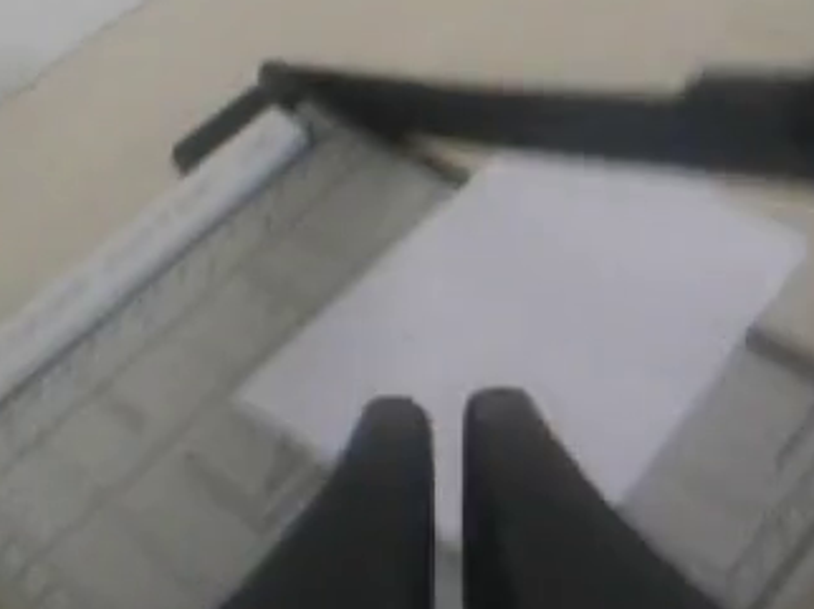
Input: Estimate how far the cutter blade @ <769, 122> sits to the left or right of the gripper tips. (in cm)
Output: Right 6.9 centimetres.
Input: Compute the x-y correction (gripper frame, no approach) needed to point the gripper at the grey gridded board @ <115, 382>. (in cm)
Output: Left 9.4 centimetres and down 10.2 centimetres.
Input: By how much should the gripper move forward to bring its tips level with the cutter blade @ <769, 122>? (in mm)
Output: 153 millimetres.
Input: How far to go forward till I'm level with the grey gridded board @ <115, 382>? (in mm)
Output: 215 millimetres.
